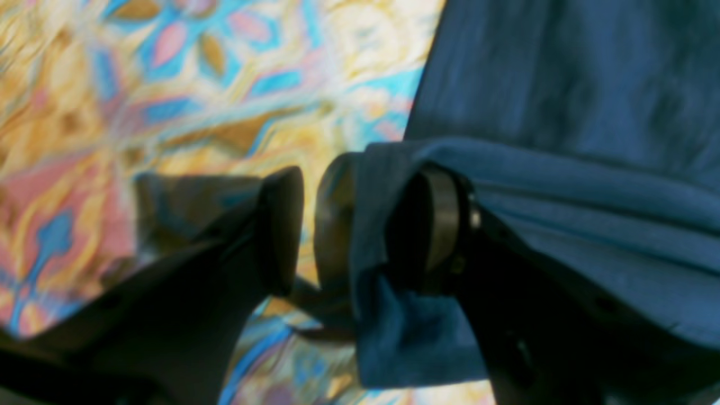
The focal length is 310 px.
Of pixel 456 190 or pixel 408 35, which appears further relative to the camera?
pixel 408 35

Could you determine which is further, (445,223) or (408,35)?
(408,35)

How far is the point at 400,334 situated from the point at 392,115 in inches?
3.42

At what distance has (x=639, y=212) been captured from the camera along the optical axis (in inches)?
5.32

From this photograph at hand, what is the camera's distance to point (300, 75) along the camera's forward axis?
12.1 centimetres

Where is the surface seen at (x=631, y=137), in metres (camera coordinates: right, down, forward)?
(0.121, -0.031, 0.138)

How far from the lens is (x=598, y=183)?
133 millimetres

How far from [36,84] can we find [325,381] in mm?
155

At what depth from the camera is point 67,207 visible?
111mm

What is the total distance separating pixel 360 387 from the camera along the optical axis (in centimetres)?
12.5

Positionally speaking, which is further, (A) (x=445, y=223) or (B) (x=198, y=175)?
(B) (x=198, y=175)

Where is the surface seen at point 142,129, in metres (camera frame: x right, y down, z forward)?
(-0.084, -0.029, 0.115)

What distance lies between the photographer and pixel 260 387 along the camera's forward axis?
121mm

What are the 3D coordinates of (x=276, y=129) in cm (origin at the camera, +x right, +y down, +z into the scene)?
(-3.5, -3.0, 12.0)

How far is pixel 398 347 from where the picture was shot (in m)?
0.117

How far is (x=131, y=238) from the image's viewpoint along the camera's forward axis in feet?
0.375

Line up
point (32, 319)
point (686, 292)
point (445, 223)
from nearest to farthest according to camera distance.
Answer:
point (445, 223)
point (32, 319)
point (686, 292)

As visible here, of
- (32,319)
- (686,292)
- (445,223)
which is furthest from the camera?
(686,292)

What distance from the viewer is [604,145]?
0.136 m

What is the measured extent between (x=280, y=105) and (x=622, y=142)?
151 millimetres

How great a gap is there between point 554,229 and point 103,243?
0.183 m

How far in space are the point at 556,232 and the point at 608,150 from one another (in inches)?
1.75

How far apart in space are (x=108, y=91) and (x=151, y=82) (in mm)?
16
